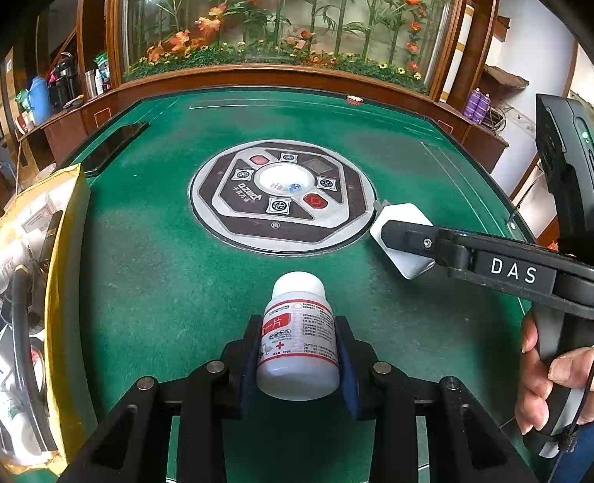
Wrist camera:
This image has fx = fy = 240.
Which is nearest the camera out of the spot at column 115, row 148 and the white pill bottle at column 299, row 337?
The white pill bottle

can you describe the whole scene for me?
a black gripper is holding a white bottle with a red and white label over a green table with a round control panel in the middle. a hand on the right is holding another black device marked das, and a yellow-edged box of assorted items sits on the left. behind the table there's a wood-framed panel decorated with plants and flowers.

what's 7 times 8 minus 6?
50

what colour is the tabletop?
green

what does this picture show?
a black gripper with a small white bottle between its jaws above a green table, with someone's hand holding a second device on the right.

